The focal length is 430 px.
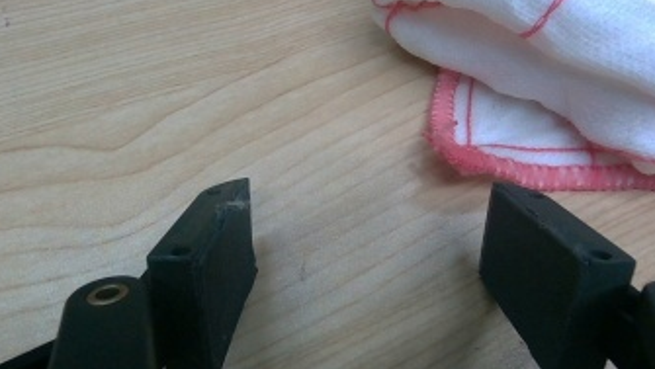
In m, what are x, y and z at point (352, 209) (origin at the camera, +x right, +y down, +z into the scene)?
(0.007, 0.007, 0.115)

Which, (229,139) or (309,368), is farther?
(229,139)

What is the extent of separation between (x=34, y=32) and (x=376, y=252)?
142 mm

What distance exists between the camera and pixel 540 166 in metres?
0.119

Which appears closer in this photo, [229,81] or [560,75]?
[560,75]

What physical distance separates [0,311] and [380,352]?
9.1 centimetres

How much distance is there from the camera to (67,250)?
109mm

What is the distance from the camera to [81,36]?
0.492 feet

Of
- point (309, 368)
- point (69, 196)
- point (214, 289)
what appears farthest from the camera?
point (69, 196)

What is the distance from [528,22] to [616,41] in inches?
0.77

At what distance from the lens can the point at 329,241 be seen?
4.33 inches

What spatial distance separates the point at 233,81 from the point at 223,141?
24 millimetres

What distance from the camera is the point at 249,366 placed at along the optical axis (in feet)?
0.309

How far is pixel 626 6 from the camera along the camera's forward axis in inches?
3.85

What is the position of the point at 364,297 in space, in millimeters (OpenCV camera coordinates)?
(9, 28, 102)

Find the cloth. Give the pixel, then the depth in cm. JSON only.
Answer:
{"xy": [591, 73], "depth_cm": 10.4}

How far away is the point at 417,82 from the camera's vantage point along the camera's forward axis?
13.8cm

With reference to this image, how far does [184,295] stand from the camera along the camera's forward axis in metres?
0.064
